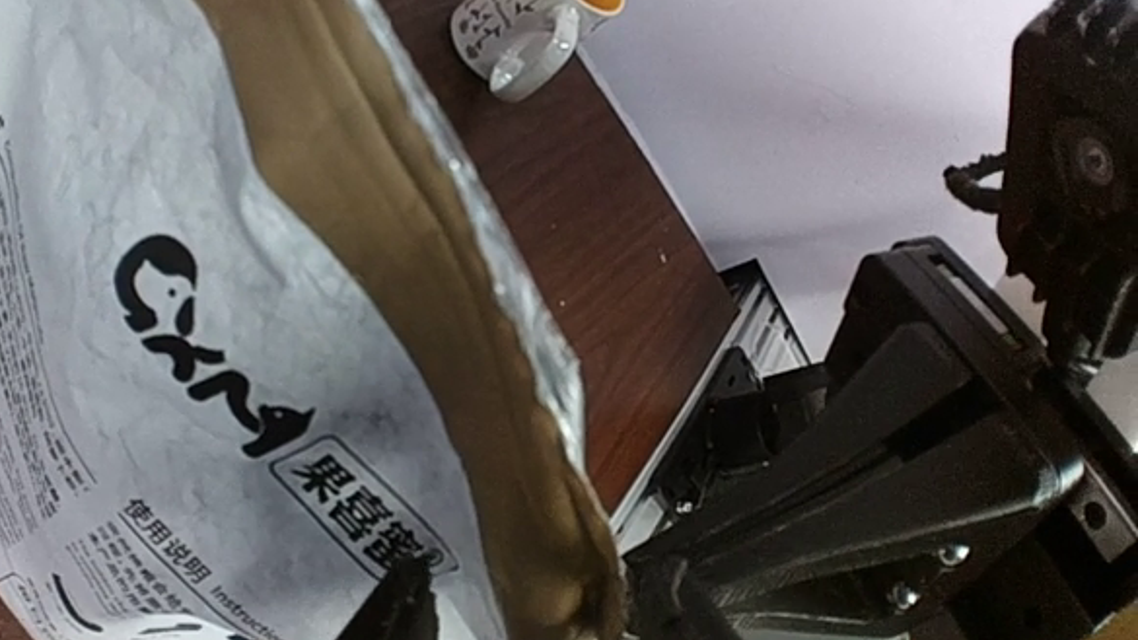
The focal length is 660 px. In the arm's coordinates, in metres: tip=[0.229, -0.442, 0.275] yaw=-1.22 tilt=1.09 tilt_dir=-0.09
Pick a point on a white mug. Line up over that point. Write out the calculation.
White mug: pixel (522, 24)
Spot straight below the gripper: (493, 587)
Gap right in the picture ~ 0.125 m
Gap up in the picture ~ 0.362 m
Picture right, in the arm's axes = (cos(yaw), sin(yaw)) = (cos(-1.22), sin(-1.22)) = (0.344, -0.939)
Picture up, in the arm's axes = (-sin(yaw), cos(yaw)) = (0.939, 0.344)
Move = gap right * picture right + gap up * picture up = 0.125 * (0.344, -0.939) + 0.362 * (0.939, 0.344) = (0.383, 0.007) m
Goal = tip + move = (0.229, -0.442) + (0.383, 0.007) = (0.612, -0.435) m
Distance to move = sqrt(0.383**2 + 0.007**2) = 0.383 m
Lined up already (within 0.02 m)? 0.383 >= 0.02, so no
